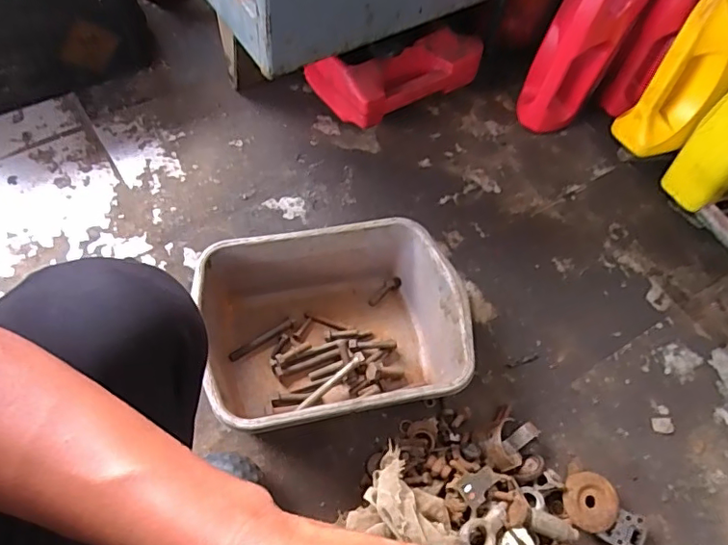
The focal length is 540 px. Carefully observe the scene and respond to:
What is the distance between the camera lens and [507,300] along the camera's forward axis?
0.842 m

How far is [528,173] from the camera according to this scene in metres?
0.955

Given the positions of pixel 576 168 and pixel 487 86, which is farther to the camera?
pixel 487 86

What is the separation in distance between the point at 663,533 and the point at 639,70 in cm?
69.6

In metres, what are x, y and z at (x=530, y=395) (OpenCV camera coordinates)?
(0.232, 0.174, 0.758)

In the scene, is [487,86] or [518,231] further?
[487,86]

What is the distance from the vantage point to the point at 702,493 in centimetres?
70.6

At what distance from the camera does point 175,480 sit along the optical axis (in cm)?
22.1

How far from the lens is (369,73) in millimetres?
909

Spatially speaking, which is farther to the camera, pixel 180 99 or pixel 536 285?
pixel 180 99

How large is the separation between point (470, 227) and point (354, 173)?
0.213m

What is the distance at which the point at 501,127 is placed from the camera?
0.992 metres

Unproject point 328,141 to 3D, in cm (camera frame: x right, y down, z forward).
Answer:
(-6.3, -22.5, 95.7)

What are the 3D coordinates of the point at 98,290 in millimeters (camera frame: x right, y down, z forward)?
(-159, 11, 311)

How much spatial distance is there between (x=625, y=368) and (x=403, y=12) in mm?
597

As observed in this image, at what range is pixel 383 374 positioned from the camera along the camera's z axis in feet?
2.421

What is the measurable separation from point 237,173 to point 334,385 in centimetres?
40.6

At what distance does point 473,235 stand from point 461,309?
242mm

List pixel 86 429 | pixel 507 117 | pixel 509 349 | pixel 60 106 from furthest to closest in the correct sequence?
pixel 507 117 → pixel 60 106 → pixel 509 349 → pixel 86 429

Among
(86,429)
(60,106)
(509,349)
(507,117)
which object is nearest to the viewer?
(86,429)

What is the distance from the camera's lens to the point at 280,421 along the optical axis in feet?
1.939

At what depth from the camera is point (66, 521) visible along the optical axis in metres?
0.214

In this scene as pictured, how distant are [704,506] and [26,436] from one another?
787 mm
